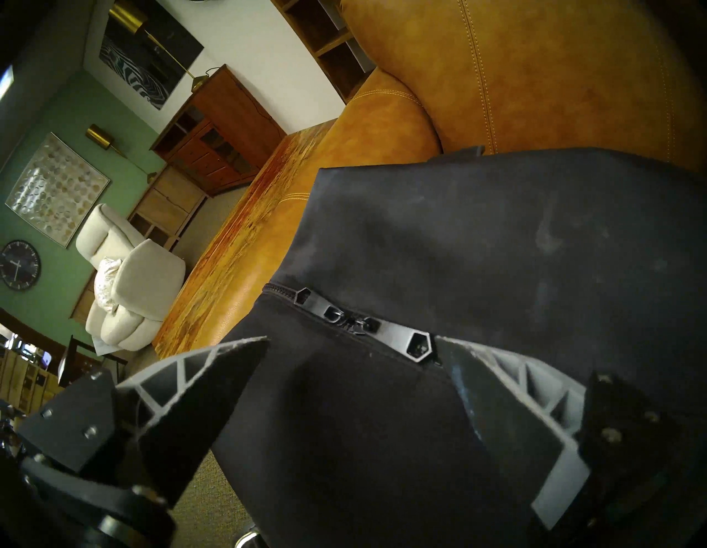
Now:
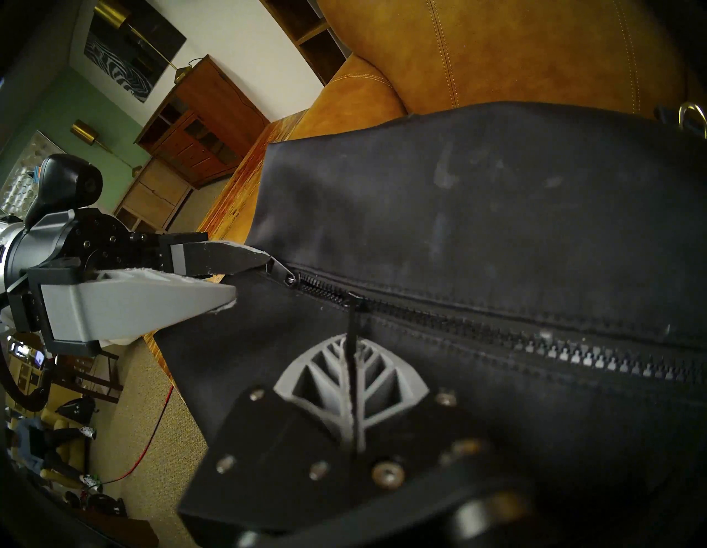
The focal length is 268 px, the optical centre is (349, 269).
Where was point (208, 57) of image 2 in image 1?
[225, 66]
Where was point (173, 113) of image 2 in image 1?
[189, 121]
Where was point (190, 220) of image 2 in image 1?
[203, 229]
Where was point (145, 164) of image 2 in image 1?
[161, 171]
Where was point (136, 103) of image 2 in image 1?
[152, 110]
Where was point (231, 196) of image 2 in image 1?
[248, 208]
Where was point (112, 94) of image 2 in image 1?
[128, 99]
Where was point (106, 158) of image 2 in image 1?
[121, 163]
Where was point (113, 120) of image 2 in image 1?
[128, 126]
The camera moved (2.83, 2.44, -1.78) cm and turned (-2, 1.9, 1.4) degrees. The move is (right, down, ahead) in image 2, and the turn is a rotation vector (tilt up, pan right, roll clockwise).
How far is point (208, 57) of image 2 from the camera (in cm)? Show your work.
Same point in image 1: (225, 66)
Lens distortion: too large to triangulate
Estimated depth ≈ 177.2 cm
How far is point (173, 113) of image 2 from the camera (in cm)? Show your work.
Same point in image 1: (189, 121)
Lens distortion: too large to triangulate
Estimated depth ≈ 240.3 cm
